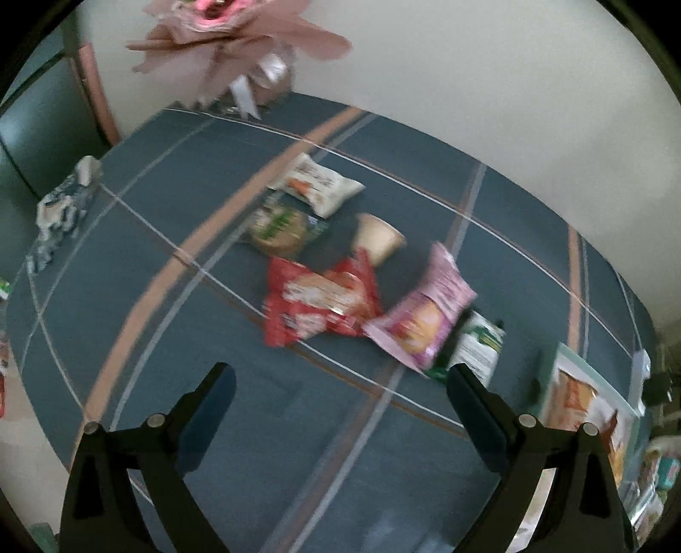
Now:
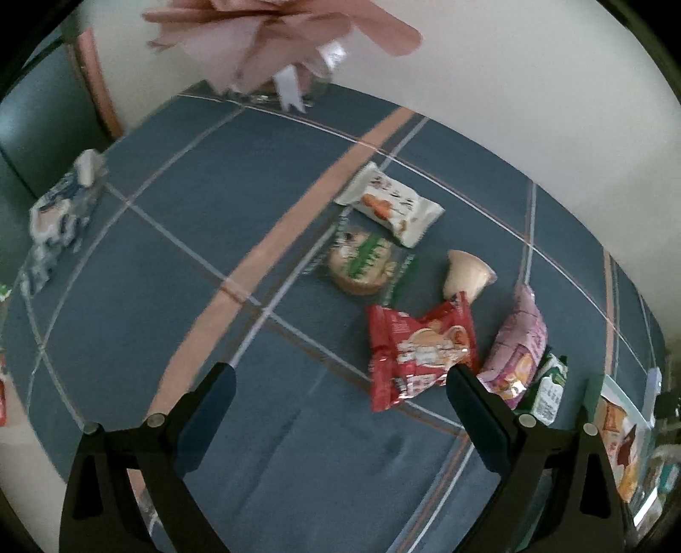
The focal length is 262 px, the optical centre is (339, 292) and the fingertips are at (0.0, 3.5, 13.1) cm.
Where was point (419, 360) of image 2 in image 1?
[305, 300]
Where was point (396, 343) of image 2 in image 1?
[284, 284]
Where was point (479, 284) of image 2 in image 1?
[383, 242]
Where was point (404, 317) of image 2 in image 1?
[299, 267]
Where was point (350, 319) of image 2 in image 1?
[264, 275]
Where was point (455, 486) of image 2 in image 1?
[365, 445]
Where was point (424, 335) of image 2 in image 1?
[312, 280]
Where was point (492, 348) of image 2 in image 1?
[397, 300]
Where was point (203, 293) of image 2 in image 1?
[160, 261]
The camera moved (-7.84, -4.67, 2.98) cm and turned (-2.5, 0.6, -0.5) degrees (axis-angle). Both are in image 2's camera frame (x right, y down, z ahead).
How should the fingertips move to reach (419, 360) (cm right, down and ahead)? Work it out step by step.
In image 1: (305, 300)
Lens distortion: small
Without the rotation = (305, 300) rotated by (2.5, -0.6, 0.5) degrees = (302, 288)
Shift in x = 302 - 419 = -117 px
Pixels from centre = 302 - 339 = -37 px
Depth = (focal length · move right - pixels from centre · move ahead) / shift = (262 · (-7.84) - (-37) · 2.98) / (-117) = (-2054.08 - (-110.26)) / (-117) = -1943.82 / (-117) = 16.6 cm
Right of the camera ≈ 5.4 cm
Down from the camera ≈ 4.6 cm
Offset = (right, down, depth) - fingertips = (5.4, 4.6, 16.6) - (0.0, 3.5, 13.1) = (5.4, 1.1, 3.5) cm
Is that point where the fingertips would close? no
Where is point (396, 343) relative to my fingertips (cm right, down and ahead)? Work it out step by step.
In image 1: (284, 284)
Lens distortion: small
Without the rotation = (284, 284) rotated by (2.5, -0.6, 0.5) degrees = (281, 272)
Shift in x = 281 - 396 = -115 px
Pixels from centre = 281 - 339 = -58 px
Depth = (focal length · move right - pixels from centre · move ahead) / shift = (262 · (-7.84) - (-58) · 2.98) / (-115) = (-2054.08 - (-172.84)) / (-115) = -1881.24 / (-115) = 16.4 cm
Right of the camera ≈ 3.7 cm
Down from the camera ≈ 3.3 cm
Offset = (right, down, depth) - fingertips = (3.7, 3.3, 16.4) - (0.0, 3.5, 13.1) = (3.7, -0.2, 3.3) cm
Is that point where the fingertips would close? no
